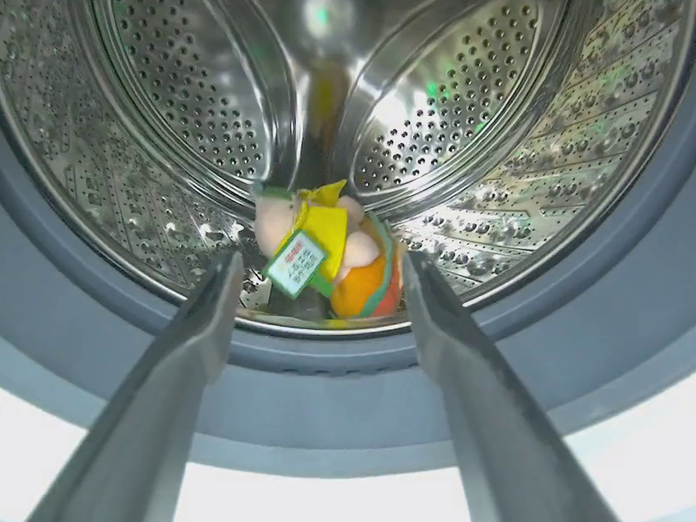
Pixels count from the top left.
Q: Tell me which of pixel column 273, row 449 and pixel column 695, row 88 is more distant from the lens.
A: Pixel column 273, row 449
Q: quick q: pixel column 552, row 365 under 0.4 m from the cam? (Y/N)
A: Y
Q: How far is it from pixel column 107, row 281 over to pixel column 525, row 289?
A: Approx. 0.236 m
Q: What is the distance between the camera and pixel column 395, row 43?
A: Approx. 0.445 m
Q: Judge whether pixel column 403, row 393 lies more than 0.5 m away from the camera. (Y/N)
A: N
